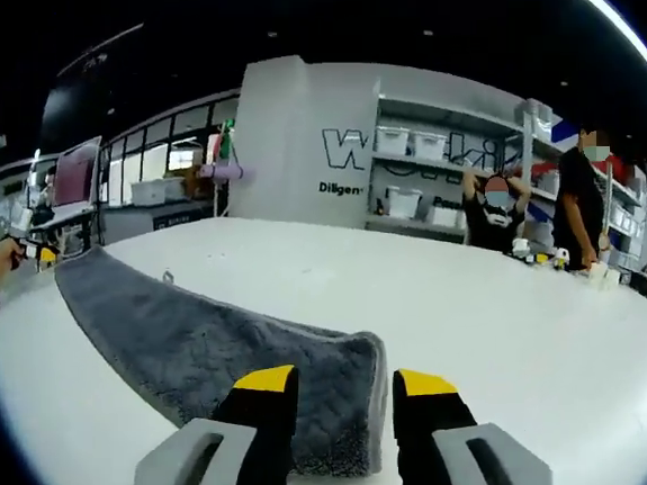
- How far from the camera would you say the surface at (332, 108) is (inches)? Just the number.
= 97.3
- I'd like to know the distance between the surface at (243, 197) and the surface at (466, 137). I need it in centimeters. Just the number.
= 272.7
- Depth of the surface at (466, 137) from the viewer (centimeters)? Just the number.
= 218.1
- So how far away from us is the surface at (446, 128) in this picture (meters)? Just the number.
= 2.209
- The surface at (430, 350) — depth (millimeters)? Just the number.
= 226
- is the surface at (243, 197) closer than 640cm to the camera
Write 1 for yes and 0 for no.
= 1
